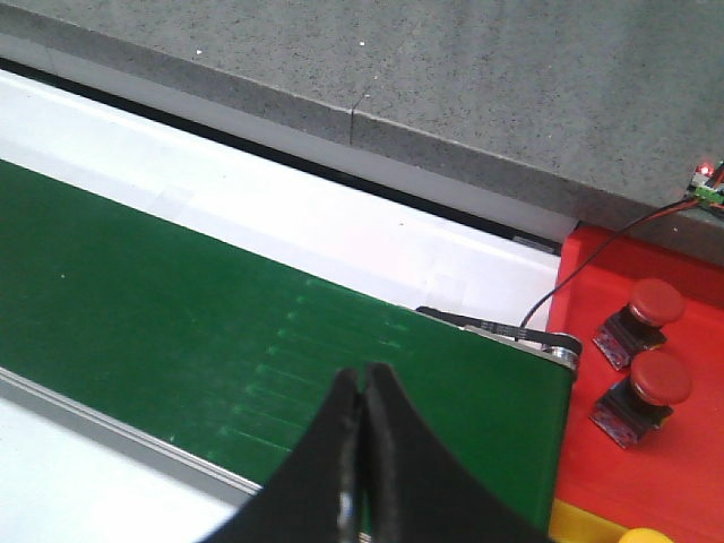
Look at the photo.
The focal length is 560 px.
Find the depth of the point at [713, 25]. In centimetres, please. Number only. 65.4
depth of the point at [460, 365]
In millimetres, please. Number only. 367
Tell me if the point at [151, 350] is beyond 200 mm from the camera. yes
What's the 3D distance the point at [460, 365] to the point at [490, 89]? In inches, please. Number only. 11.3
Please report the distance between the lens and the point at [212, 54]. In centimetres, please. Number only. 53.5
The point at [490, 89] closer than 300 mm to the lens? no
